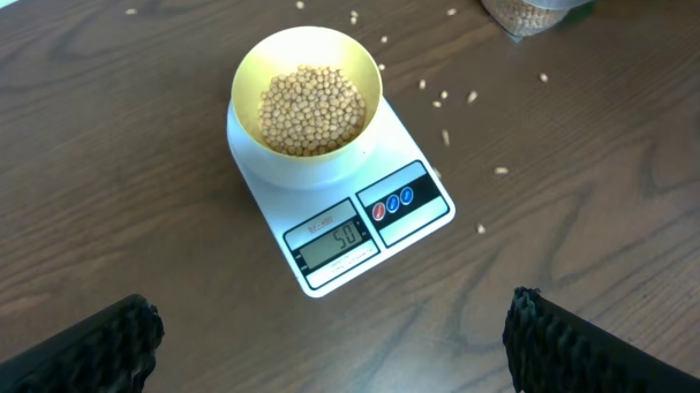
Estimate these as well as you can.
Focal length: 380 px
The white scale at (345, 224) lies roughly twenty-three centimetres from the fingertips.
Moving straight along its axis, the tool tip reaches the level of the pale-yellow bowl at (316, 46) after twenty-eight centimetres.
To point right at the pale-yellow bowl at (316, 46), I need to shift one centimetre to the left and four centimetres up.
